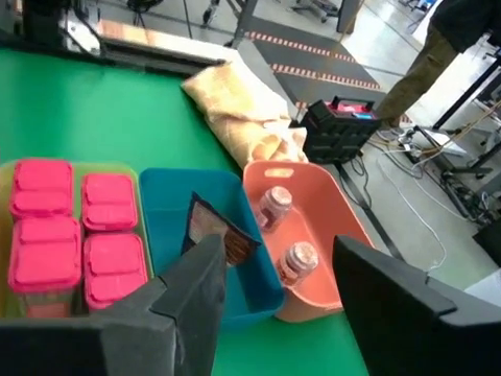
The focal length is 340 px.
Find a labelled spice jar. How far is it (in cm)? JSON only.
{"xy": [276, 200], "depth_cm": 44.3}
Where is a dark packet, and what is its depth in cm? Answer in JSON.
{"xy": [207, 222], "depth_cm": 33.9}
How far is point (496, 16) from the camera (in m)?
2.047
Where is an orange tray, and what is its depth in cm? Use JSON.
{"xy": [320, 218], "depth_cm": 49.9}
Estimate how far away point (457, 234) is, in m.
2.315
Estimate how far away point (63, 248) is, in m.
0.271
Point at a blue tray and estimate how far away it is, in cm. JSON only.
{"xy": [255, 294], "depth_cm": 38.7}
